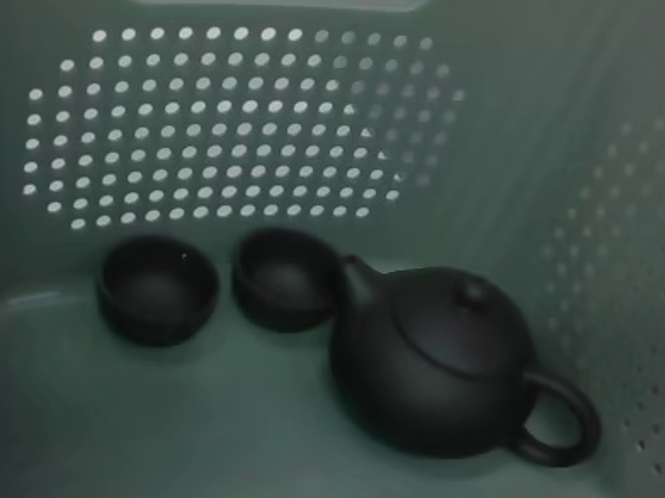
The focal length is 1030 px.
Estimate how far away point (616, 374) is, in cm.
39.8
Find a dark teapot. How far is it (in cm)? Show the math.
Location: (436, 371)
Edge pixels: (332, 349), (555, 376)
Size in pixels = sqrt((555 - 332)^2 + (376 - 349)^2) = 225 px
Real size: about 8.6 cm
Depth = focal length * real size / size in pixels = 1030 * 8.6 / 225 = 39.4 cm
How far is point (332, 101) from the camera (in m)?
0.397
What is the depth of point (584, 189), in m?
0.402
